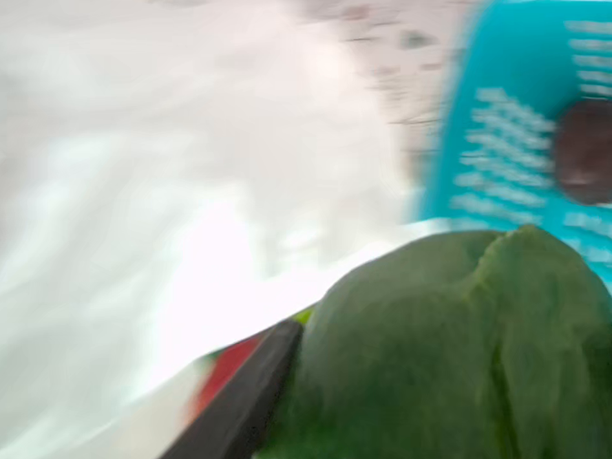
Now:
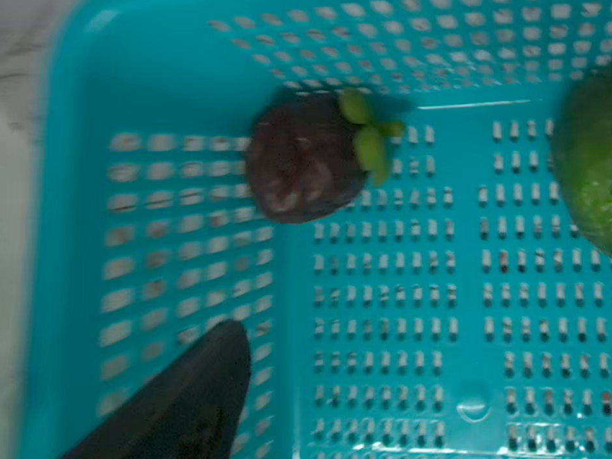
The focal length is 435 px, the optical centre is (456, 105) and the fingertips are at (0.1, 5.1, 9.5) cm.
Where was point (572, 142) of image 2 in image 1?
out of view
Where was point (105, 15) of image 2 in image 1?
[514, 0]
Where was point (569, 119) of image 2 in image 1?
out of view
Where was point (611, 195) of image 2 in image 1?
out of view
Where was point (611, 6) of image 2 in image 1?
out of view
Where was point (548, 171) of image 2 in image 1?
out of view
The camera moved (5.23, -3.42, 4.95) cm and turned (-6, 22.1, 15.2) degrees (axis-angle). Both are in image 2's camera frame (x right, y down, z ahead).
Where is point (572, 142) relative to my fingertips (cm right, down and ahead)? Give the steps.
Same point in image 1: out of view, so can't triangulate
Depth ≈ 18.3 cm
Right of the camera ≈ 4.9 cm
Down from the camera ≈ 1.4 cm
From the fingertips = (right, down, depth) − fingertips = (4.9, 1.4, 18.3) − (0.1, 5.1, 9.5) = (4.8, -3.7, 8.8) cm
Between the fingers? no
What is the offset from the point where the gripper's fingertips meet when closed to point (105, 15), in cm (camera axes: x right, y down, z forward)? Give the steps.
Same point in image 1: (514, 0)
Lens distortion: small
Without the rotation = (514, 0) rotated by (6, -22.1, -15.2) degrees = (306, -44)
Shift in x = 306 − 105 = 201 px
Pixels from centre = 306 − 456 = -150 px
Depth = (focal length × move right − pixels from centre × move ahead) ÷ shift = (435 × 5.23 − (-150) × 4.95) ÷ 201 = (2275.05 − (-742.5)) ÷ 201 = 3017.55 ÷ 201 = 15.0 cm
Right of the camera ≈ -12.2 cm
Down from the camera ≈ -2.9 cm
From the fingertips = (right, down, depth) − fingertips = (-12.2, -2.9, 15.0) − (0.1, 5.1, 9.5) = (-12.3, -8.0, 5.5) cm
Between the fingers? no
